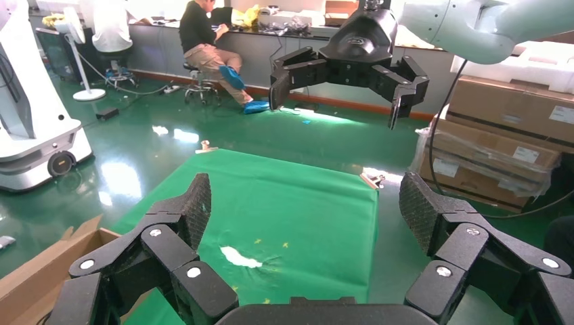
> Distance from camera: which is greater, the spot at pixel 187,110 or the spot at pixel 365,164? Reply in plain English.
Comparing how far the spot at pixel 187,110 and the spot at pixel 365,164 are from the camera, the farther is the spot at pixel 187,110.
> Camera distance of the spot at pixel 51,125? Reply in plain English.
Along the camera's viewing axis, the spot at pixel 51,125 is 2.42 m out.
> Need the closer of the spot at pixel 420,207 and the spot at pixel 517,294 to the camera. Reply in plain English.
In the depth comparison of the spot at pixel 420,207 and the spot at pixel 517,294, the closer one is the spot at pixel 517,294.
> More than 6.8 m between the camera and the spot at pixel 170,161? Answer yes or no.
No
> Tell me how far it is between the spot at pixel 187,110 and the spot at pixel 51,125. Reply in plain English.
As the crow flies, the spot at pixel 187,110 to the spot at pixel 51,125 is 1.59 m.
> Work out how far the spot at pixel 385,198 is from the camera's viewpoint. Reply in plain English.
The spot at pixel 385,198 has a depth from the camera of 2.08 m.
